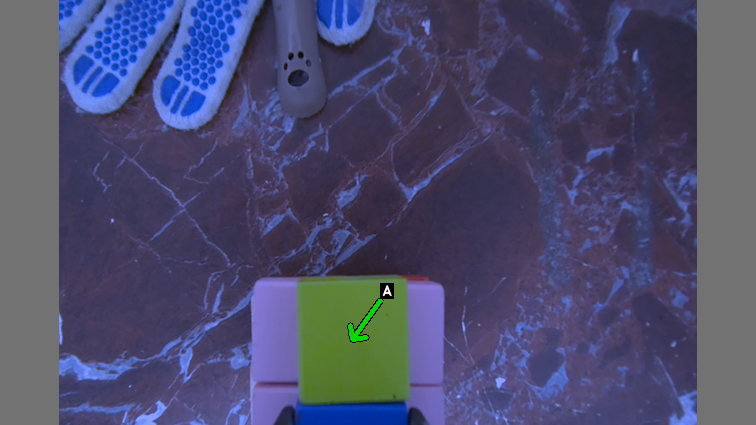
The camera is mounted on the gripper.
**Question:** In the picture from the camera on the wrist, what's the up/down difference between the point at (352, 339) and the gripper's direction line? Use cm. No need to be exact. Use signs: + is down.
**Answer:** -3

